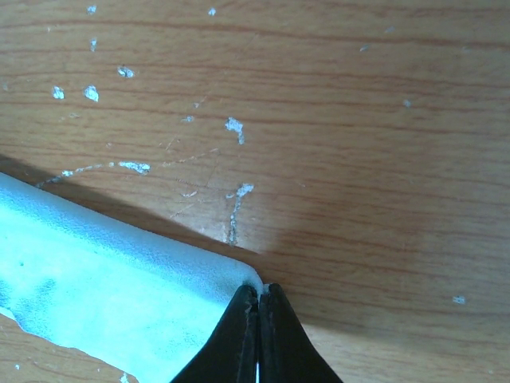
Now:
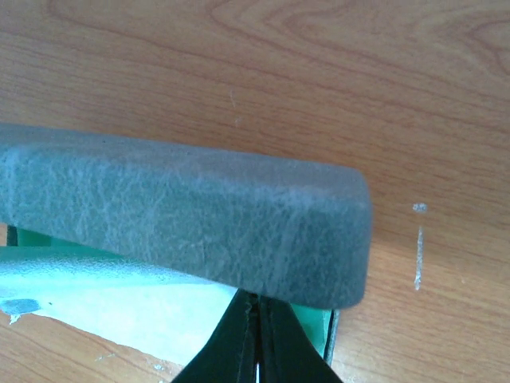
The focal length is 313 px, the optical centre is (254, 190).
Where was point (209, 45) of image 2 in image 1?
out of view
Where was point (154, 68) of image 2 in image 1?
out of view
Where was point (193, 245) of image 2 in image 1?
moved
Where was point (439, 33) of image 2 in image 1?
out of view
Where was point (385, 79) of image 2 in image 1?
out of view
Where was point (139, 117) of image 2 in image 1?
out of view
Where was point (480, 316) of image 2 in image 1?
out of view
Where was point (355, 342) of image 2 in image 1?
out of view
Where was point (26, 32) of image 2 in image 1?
out of view
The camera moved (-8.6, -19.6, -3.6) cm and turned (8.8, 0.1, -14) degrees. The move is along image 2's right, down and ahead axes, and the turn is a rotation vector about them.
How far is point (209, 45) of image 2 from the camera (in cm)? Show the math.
Match in image 1: out of view, so can't triangulate
Estimated depth ≈ 13.4 cm
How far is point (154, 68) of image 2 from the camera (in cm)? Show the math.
Match in image 1: out of view, so can't triangulate
Estimated depth ≈ 14.3 cm
